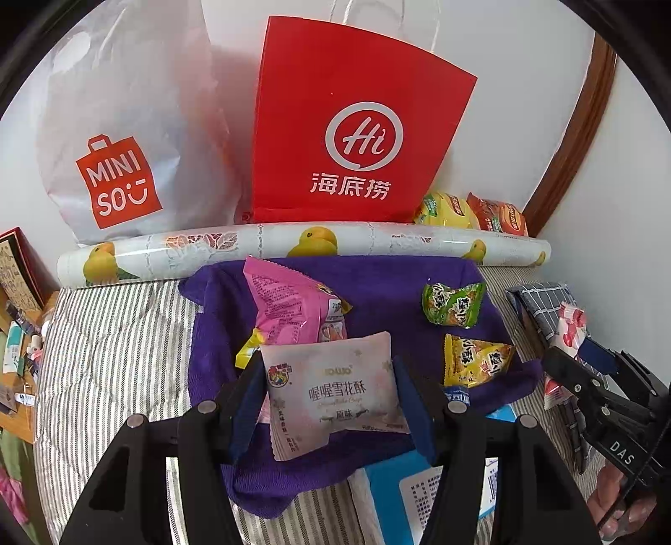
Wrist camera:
Which of the pale pink snowflake-crisp packet at [335, 390] and the green packet at [453, 303] is at the front, depth-wise?
pale pink snowflake-crisp packet
Which of the yellow packet at [476, 360] and the purple towel at [377, 285] is at the front, depth-wise?
yellow packet
Which of the pink snack bag at [293, 305] and the rolled lemon-print sheet at [293, 247] is at the front, depth-wise?
pink snack bag
Which of the surface at [353, 320] and the red Haidilao paper bag at [352, 125] is at the front, depth-wise?
red Haidilao paper bag at [352, 125]
